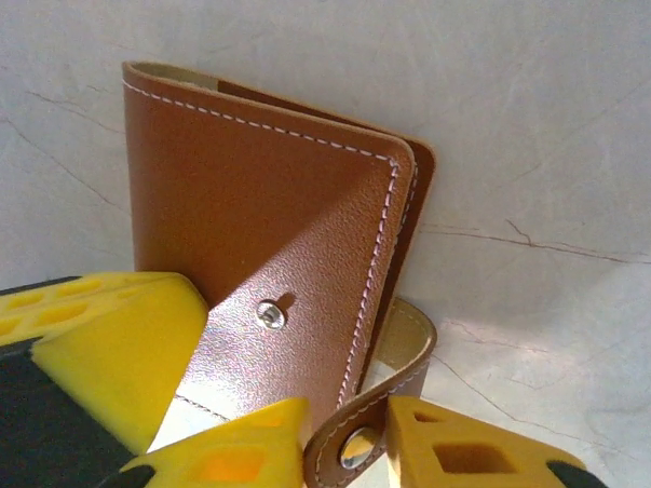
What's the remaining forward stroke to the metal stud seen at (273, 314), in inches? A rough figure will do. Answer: around 1 inch
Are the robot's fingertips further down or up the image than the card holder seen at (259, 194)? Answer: down
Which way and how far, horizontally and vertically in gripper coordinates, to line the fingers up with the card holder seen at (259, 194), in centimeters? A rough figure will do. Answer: left 2 centimeters, then up 4 centimeters
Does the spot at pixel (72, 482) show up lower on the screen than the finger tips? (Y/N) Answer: Y
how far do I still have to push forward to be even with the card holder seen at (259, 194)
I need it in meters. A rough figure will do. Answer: around 0.02 meters
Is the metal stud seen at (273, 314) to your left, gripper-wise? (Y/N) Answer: Y
